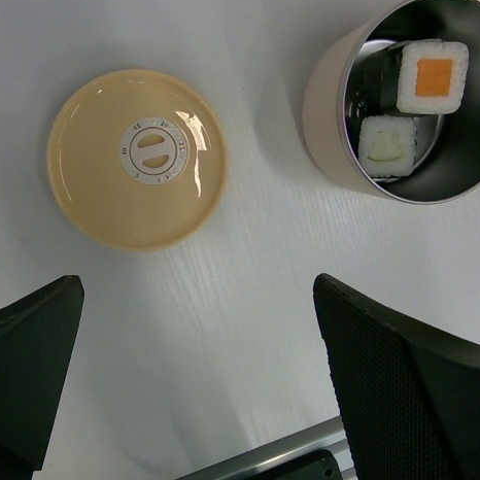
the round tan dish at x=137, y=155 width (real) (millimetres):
114
